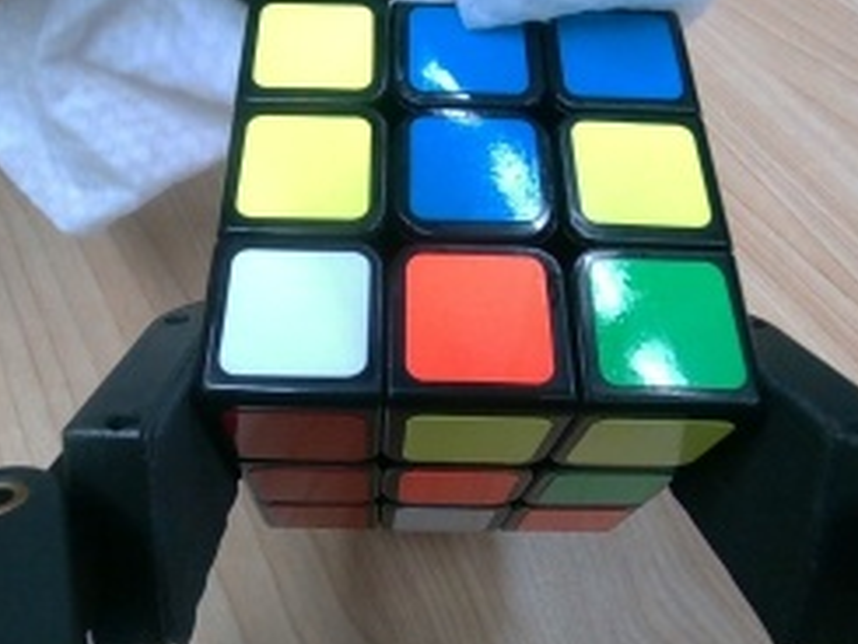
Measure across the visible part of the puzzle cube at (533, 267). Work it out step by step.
True size: about 5.3 cm
Opposite edges: (215, 267), (733, 267)
Apparent size = 733 - 215 = 518 px
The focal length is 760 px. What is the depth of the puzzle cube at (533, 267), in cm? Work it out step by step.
Depth = focal length * true size / apparent size = 760 * 5.3 / 518 = 7.8 cm
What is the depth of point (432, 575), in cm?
14.8
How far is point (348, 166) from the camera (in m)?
0.081
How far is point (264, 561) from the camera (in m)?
0.146
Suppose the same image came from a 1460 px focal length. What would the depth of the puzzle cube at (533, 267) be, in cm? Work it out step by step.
Depth = focal length * true size / apparent size = 1460 * 5.3 / 518 = 14.9 cm
